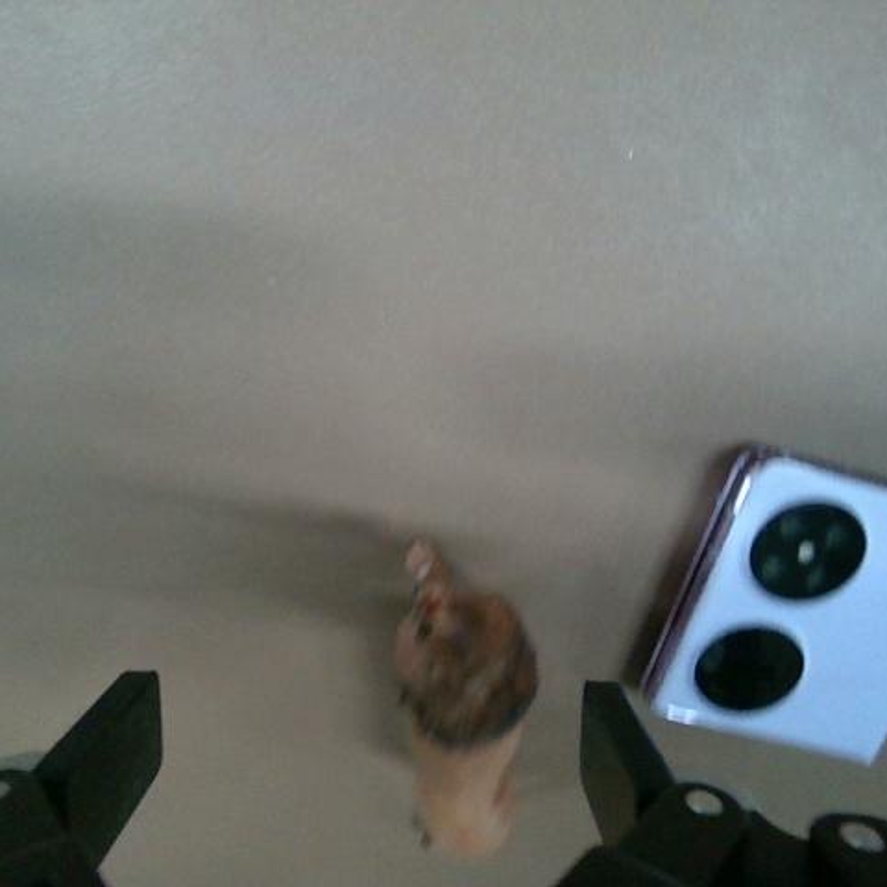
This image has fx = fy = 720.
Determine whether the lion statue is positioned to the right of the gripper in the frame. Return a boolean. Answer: true
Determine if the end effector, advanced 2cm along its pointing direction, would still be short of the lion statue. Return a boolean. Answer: false
